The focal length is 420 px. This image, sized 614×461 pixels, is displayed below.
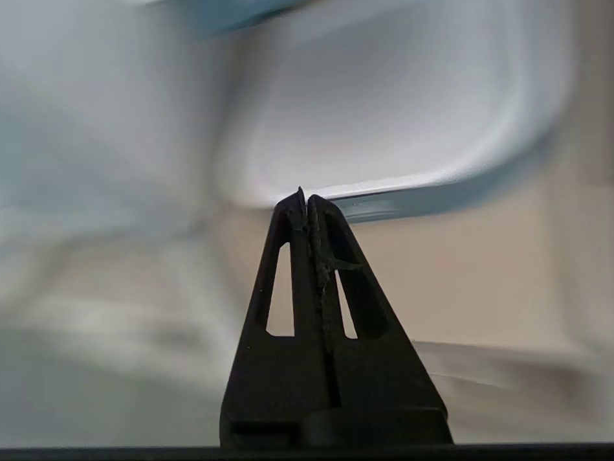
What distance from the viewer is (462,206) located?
413mm

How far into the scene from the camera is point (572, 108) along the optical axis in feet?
1.301

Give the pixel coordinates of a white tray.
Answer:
[385, 114]

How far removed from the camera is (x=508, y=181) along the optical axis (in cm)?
39.9

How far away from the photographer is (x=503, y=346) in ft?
1.131

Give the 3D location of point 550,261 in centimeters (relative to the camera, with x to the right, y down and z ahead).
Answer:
(19.4, 2.5, 35.5)

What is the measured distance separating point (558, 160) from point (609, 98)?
7.4 centimetres

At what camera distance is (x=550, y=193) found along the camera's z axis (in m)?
0.378

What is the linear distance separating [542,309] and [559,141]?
154 mm

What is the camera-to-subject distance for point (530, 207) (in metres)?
0.383

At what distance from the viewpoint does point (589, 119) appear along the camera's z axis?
39.2 cm

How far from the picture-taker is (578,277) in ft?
1.117

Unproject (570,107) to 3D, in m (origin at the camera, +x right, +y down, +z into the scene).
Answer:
(0.234, -0.110, 0.397)

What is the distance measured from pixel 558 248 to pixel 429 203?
0.370ft
